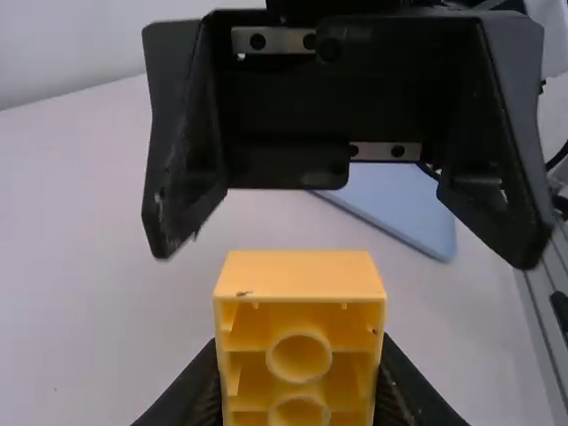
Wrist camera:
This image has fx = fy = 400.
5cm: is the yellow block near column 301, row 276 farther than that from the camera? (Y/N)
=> Y
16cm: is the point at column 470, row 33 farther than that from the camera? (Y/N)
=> N
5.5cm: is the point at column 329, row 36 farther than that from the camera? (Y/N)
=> Y
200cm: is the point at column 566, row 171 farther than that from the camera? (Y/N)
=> N
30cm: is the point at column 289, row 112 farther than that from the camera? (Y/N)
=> N
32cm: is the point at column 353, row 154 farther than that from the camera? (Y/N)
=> N
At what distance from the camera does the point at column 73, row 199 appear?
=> 38.1cm
